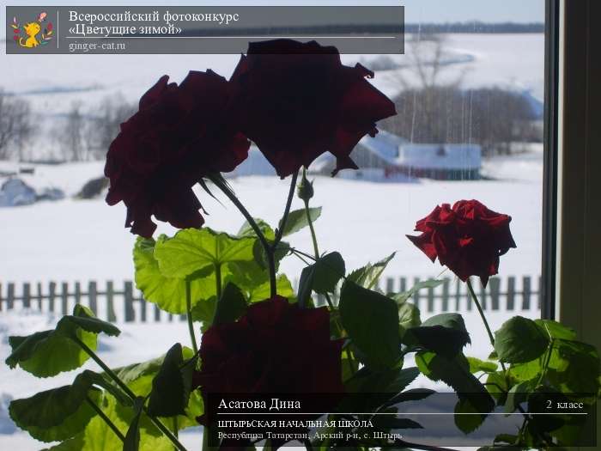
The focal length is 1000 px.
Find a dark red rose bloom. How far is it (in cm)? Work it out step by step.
Location: (305, 103)
Opposite edges: (233, 76), (377, 131)
Span in pixels = √((377 − 233)² + (131 − 76)²) = 154 px
Actual span ≈ 8.8 cm
Depth = focal length × actual span ÷ span in pixels = 1000 × 8.8 ÷ 154 = 57.1 cm
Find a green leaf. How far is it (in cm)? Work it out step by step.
Location: (58, 344)
Opposite edges: (9, 366), (110, 324)
Span in pixels = √((110 − 9)² + (366 − 324)²) = 109 px
Actual span ≈ 7.3 cm
Depth = focal length × actual span ÷ span in pixels = 1000 × 7.3 ÷ 109 = 67.0 cm
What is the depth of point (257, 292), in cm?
72.2
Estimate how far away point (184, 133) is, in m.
0.57
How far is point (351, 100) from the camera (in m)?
0.58
